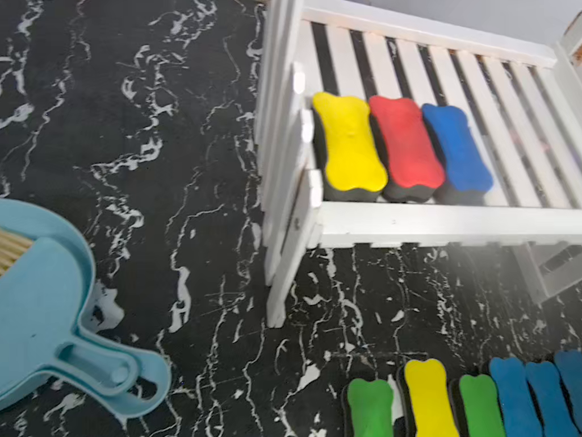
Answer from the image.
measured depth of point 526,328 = 349 mm
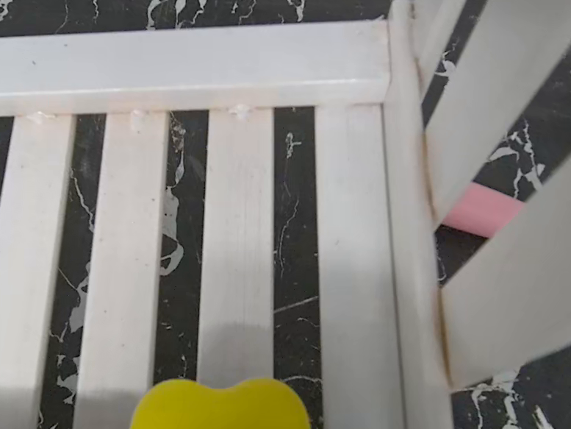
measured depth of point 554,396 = 250 mm
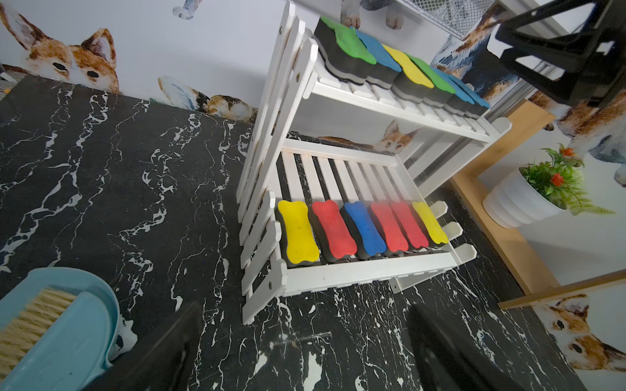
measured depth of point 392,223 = 302 mm
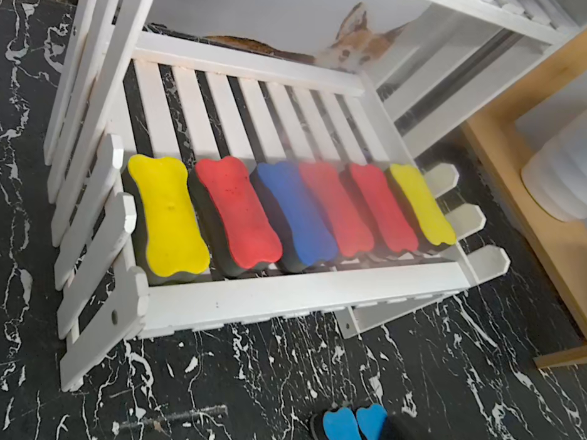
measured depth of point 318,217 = 290 mm
